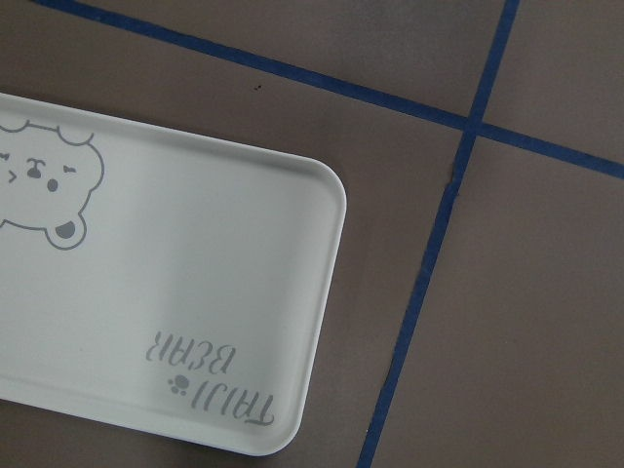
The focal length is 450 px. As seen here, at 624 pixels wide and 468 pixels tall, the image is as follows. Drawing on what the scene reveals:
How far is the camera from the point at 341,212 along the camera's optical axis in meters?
0.328

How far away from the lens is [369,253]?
0.334 meters

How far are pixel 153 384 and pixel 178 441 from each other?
4.8 centimetres

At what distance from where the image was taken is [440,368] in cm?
33.6

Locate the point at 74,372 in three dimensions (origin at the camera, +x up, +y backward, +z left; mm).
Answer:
(-106, -341, 181)

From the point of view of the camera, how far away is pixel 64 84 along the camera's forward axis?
0.334 metres

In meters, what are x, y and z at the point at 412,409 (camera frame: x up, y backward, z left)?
(-0.133, -0.338, -0.075)

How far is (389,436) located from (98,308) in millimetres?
239

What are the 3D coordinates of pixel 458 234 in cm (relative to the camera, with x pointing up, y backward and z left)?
(-0.1, -33.2, -10.7)

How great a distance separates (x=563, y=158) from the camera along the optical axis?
328 mm

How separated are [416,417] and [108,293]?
24.9 cm

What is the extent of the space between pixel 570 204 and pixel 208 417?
0.312 m

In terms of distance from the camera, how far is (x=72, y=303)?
339 millimetres

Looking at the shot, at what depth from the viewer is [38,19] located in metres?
0.333

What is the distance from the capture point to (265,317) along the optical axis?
0.336m

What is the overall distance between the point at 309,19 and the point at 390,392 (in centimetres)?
28.1

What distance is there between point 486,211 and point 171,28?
0.877 feet

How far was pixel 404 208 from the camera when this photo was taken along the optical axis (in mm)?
332
